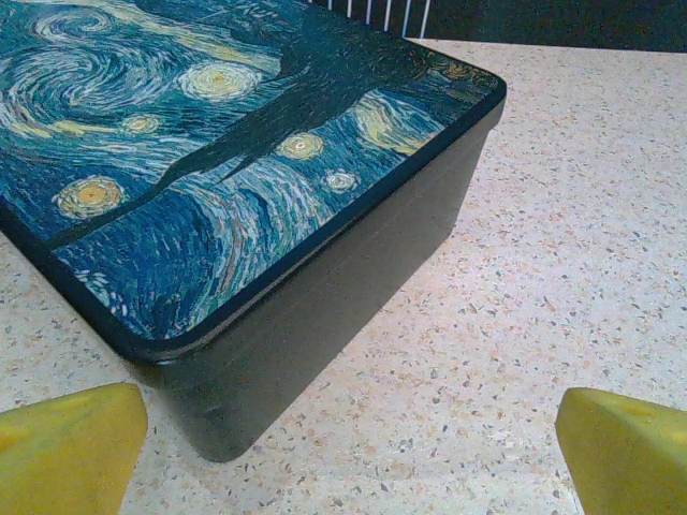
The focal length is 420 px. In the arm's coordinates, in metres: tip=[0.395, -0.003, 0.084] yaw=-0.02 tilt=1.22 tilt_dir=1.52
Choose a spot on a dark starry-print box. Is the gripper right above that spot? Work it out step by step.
Dark starry-print box: at (213, 160)
Going straight down, the gripper lands at: (331, 493)
Offset right in the image ≈ -0.044 m
Offset up in the image ≈ 0.072 m
Image right, in the arm's axes = (cos(yaw), sin(yaw)) = (cos(-0.02), sin(-0.02)) = (1.000, -0.020)
Image up, in the arm's axes = (-sin(yaw), cos(yaw)) = (0.020, 1.000)
Move = offset right × image right + offset up × image up = -0.044 × (1.000, -0.020) + 0.072 × (0.020, 1.000) = (-0.043, 0.073) m
Target = tip + move = (0.395, -0.003) + (-0.043, 0.073) = (0.352, 0.070) m
Distance to move = √((-0.043)² + 0.073²) = 0.085 m
Lined up (within 0.02 m)? 0.085 ≥ 0.02, so no
